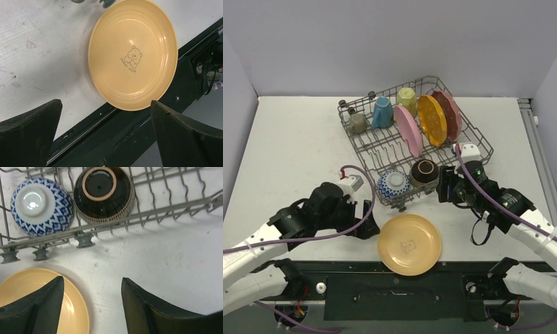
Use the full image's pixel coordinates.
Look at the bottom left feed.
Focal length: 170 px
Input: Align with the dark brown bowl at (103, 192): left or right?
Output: The answer is right.
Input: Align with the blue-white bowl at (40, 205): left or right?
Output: The answer is left.
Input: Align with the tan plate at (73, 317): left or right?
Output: The answer is left.
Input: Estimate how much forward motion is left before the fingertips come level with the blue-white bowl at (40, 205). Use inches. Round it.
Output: Close to 6 inches.
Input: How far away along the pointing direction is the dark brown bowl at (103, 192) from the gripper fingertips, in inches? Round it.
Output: About 6 inches along the axis.
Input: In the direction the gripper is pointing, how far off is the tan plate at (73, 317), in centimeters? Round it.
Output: 4 centimeters more.
